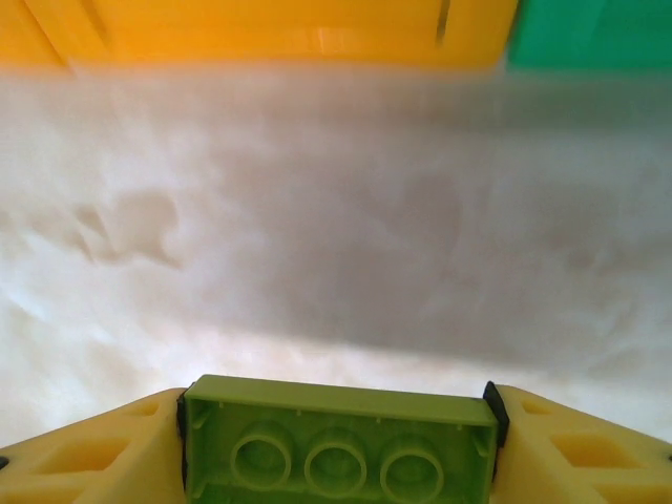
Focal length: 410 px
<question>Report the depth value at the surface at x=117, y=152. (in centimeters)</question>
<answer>14.8 cm</answer>
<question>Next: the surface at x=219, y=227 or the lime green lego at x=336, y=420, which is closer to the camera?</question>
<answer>the lime green lego at x=336, y=420</answer>
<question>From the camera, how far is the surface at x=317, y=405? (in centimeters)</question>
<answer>7.5 cm</answer>
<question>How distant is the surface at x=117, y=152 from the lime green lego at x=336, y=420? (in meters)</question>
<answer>0.126 m</answer>
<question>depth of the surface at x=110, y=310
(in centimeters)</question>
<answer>15.1 cm</answer>
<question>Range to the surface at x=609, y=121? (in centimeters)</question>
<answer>12.8 cm</answer>
